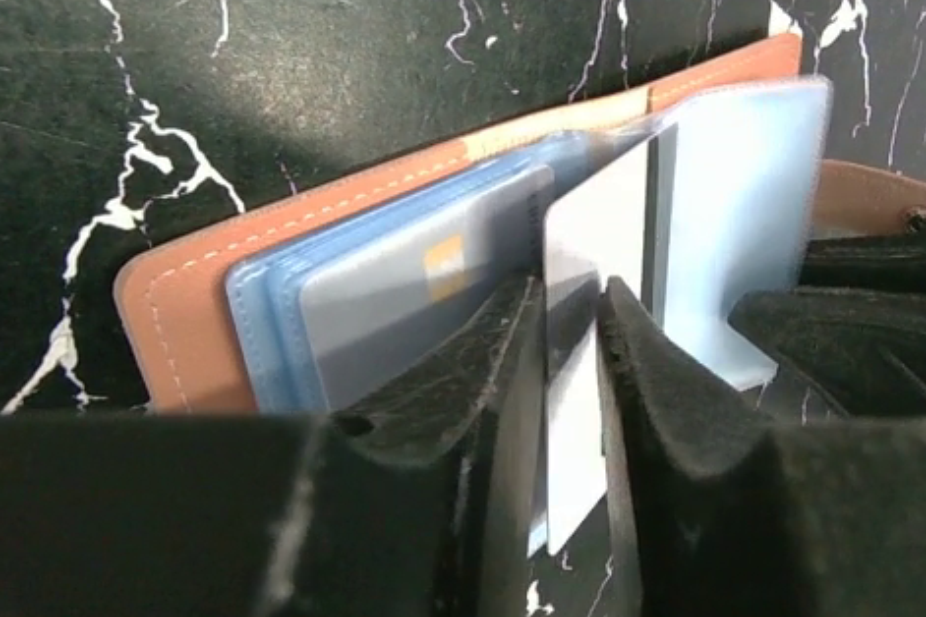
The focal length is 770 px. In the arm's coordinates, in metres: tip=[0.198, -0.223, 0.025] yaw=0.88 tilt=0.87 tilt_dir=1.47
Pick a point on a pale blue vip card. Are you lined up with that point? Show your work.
Pale blue vip card: at (347, 303)
Where the gripper would land, going straight down: (566, 294)
Gap right in the picture ≈ -0.042 m
Gap up in the picture ≈ 0.013 m
Picture right, in the arm's axes = (cos(yaw), sin(yaw)) = (cos(0.88), sin(0.88)) = (0.637, 0.771)
Picture up, in the arm's axes = (-sin(yaw), cos(yaw)) = (-0.771, 0.637)
Move = gap right * picture right + gap up * picture up = -0.042 * (0.637, 0.771) + 0.013 * (-0.771, 0.637) = (-0.037, -0.024) m
Target = tip + move = (0.198, -0.223) + (-0.037, -0.024) = (0.161, -0.247) m
Length of the move = sqrt((-0.037)^2 + (-0.024)^2) = 0.044 m
Lined up (within 0.02 m)? 0.044 >= 0.02, so no
